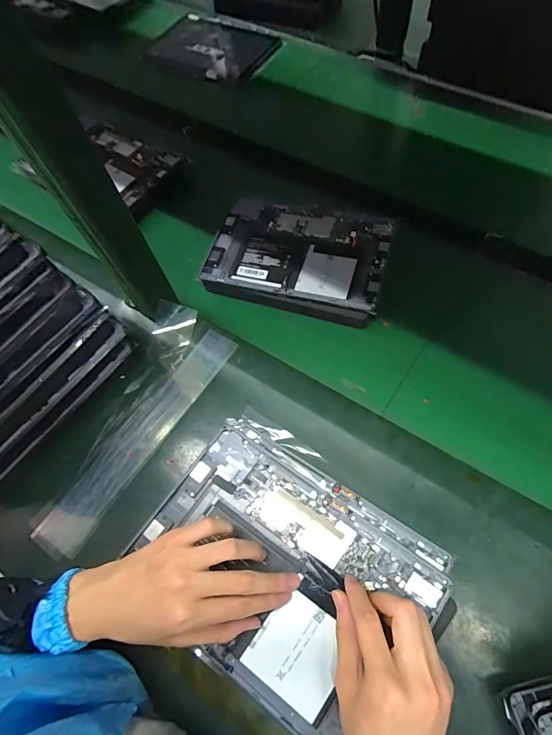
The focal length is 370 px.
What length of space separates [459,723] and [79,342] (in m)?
0.563

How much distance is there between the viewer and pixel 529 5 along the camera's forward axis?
2.302 ft

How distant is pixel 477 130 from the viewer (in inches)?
28.44

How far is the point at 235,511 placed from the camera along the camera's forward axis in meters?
0.334

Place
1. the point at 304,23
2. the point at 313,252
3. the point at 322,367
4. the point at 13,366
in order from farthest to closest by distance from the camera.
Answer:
the point at 304,23, the point at 313,252, the point at 322,367, the point at 13,366

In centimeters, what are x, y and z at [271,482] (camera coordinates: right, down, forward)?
(-0.2, 11.4, 34.1)

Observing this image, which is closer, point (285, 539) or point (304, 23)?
point (285, 539)

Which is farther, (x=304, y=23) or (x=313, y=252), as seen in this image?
(x=304, y=23)

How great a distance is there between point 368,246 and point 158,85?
0.667m

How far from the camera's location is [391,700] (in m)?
0.194

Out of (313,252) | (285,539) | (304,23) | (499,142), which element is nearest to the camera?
(285,539)

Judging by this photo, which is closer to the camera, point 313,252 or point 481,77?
point 313,252

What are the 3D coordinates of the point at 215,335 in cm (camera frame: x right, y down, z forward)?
(-7.8, -3.6, 52.6)

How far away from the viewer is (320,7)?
1005 mm

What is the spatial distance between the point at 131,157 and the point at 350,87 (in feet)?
1.590

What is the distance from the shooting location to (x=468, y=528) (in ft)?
1.184

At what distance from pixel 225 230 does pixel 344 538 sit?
0.473 m

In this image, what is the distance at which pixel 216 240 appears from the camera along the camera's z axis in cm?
58.4

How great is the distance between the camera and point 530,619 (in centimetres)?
30.7

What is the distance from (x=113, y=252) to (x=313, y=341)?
25.4cm

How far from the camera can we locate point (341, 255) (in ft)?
1.805

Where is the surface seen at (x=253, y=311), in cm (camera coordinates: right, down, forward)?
(-2.7, -7.2, 54.9)

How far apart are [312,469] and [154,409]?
0.233 m
